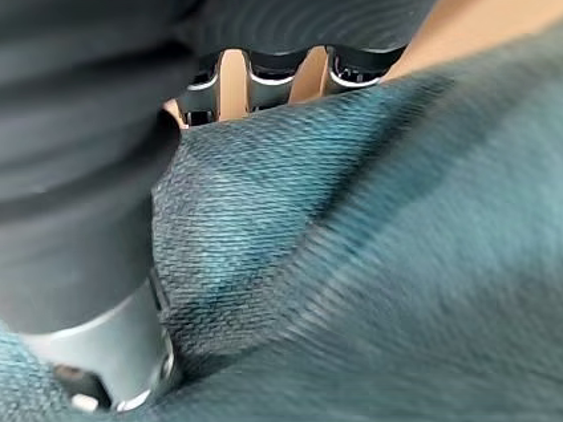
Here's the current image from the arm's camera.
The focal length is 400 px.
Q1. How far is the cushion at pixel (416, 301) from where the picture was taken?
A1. 3.8 inches

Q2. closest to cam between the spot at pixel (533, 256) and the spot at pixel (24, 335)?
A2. the spot at pixel (24, 335)

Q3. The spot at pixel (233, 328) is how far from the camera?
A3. 3.8 inches

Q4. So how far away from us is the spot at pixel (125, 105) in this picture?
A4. 2.1 inches

